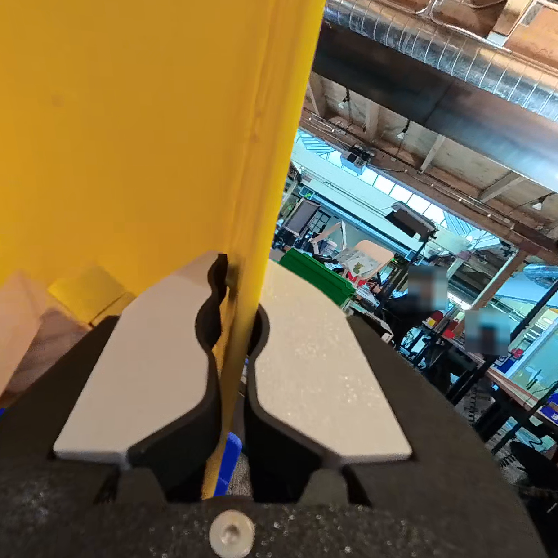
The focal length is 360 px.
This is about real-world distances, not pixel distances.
Operator: What's the straight distance from the point at column 464, row 88 over to the point at column 216, row 469?
Robot: About 423.0 centimeters.
Operator: What distance separates the point at column 34, row 76 from the camera?
Robot: About 14.6 centimeters.
Operator: Range to the point at column 464, row 88?
Robot: About 358.8 centimeters.
